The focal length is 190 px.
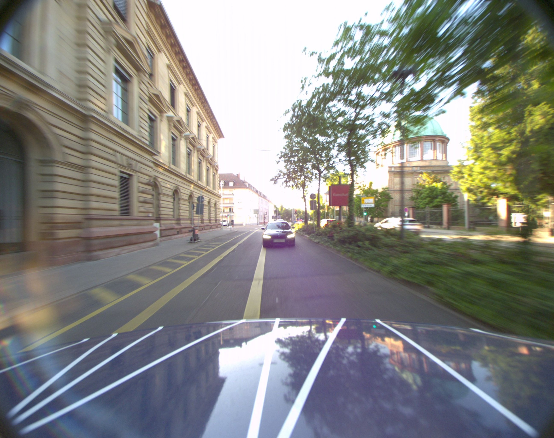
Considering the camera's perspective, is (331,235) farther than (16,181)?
Yes

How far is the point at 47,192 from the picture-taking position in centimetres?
643

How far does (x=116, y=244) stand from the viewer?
8.65 meters

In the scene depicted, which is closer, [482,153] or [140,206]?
[140,206]

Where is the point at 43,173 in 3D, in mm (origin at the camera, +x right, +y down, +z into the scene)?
(-7730, -1557, 6413)

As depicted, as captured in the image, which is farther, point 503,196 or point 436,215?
point 436,215

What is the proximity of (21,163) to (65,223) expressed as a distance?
2248 mm

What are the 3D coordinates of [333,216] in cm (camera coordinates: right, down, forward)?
(1724, -146, 6032)

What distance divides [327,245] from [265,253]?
3.36 meters

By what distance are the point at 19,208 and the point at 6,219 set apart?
49 centimetres

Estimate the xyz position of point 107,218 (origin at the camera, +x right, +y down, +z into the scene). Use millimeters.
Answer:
(-7396, -117, 8414)

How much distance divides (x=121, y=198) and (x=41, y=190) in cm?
332

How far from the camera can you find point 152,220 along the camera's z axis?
11.5 meters

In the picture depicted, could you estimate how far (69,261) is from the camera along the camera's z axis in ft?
22.8

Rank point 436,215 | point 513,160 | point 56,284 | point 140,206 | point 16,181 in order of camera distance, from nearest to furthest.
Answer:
point 56,284 < point 16,181 < point 140,206 < point 513,160 < point 436,215

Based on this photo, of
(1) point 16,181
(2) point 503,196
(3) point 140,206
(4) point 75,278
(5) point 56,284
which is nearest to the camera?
(5) point 56,284

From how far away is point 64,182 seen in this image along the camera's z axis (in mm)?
6869

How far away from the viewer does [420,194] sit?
30285mm

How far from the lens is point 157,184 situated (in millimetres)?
13973

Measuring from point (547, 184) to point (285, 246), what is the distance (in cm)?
2176

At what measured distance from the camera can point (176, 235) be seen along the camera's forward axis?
1666cm

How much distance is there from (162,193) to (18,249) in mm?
8700

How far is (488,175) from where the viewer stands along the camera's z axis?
14308 millimetres
